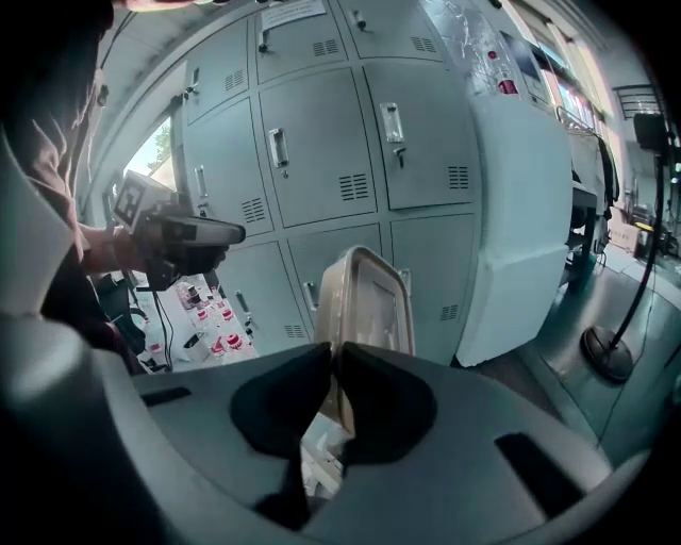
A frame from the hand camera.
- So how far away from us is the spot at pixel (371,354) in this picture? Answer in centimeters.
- I'd estimate 8.4 cm.
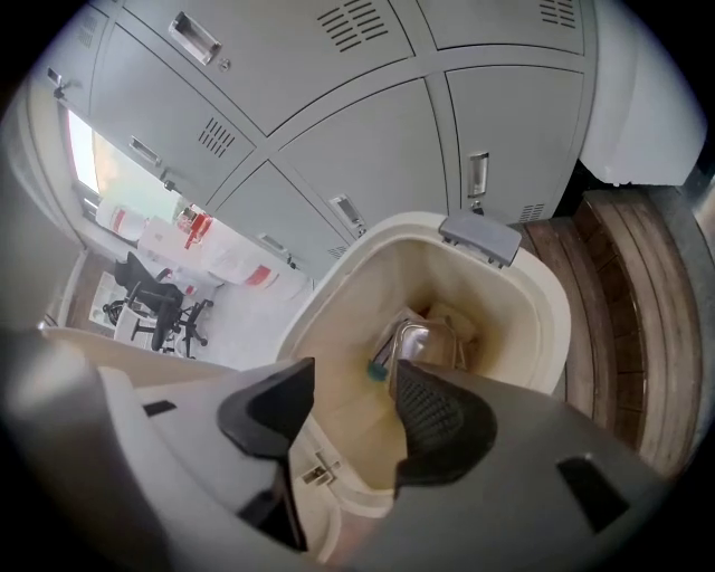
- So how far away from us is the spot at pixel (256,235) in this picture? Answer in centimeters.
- I'd estimate 48.7 cm.
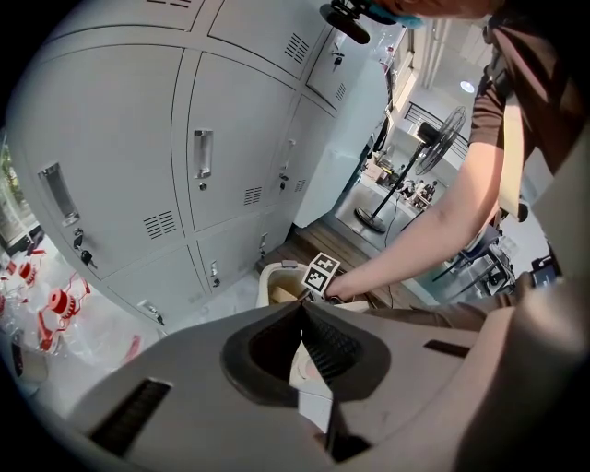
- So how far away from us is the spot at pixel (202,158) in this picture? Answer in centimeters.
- I'd estimate 24.4 cm.
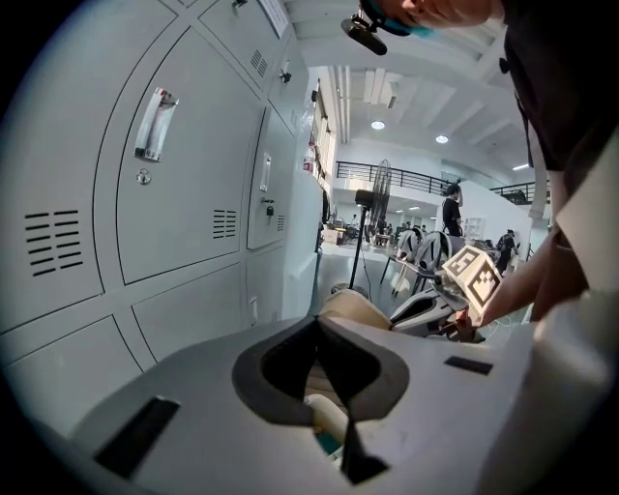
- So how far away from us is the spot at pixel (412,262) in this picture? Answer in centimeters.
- I'd estimate 149.7 cm.
